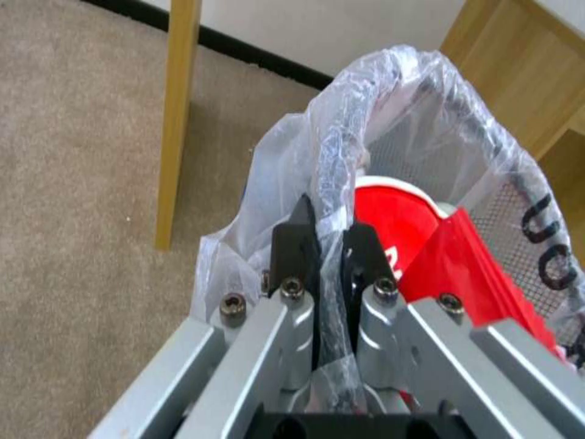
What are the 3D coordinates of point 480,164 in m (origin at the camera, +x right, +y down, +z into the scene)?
(0.129, -0.029, 0.205)

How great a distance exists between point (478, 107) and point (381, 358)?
0.156m

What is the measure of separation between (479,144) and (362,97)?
0.114 meters

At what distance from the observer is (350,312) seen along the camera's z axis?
9.9 cm

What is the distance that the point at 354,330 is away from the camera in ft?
0.329

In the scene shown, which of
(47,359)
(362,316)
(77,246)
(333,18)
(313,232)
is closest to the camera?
(362,316)

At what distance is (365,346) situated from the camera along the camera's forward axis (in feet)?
0.302

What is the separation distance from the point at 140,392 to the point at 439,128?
0.645 ft

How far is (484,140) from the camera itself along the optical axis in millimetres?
195

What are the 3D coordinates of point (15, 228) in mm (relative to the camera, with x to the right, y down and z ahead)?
(-519, 11, 552)

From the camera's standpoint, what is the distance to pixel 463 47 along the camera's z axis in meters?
0.601

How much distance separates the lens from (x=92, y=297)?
535 mm

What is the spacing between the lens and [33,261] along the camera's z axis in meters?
0.531

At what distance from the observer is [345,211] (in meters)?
0.115

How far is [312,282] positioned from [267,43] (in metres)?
1.111

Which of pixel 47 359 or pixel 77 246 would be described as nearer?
pixel 47 359

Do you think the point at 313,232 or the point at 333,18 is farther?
the point at 333,18

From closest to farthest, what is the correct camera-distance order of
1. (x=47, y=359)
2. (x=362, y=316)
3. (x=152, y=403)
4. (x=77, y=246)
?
(x=152, y=403)
(x=362, y=316)
(x=47, y=359)
(x=77, y=246)

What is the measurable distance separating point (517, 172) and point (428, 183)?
5.5cm

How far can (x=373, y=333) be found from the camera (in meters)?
0.089

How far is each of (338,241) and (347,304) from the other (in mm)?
18

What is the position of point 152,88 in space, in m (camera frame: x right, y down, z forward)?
(-0.430, -0.303, 0.907)
